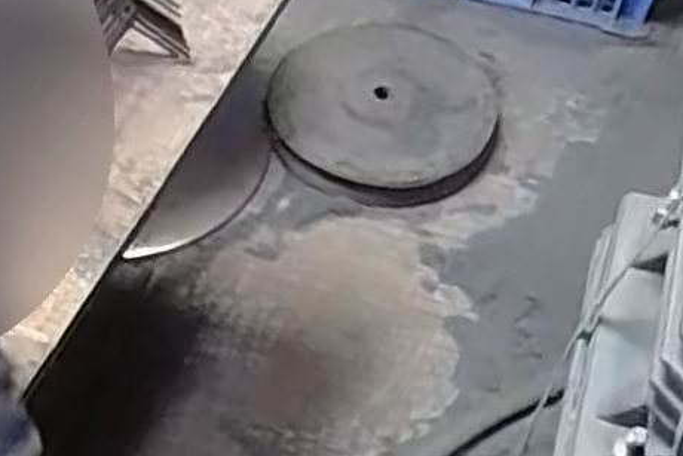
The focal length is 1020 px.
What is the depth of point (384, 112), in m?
1.278
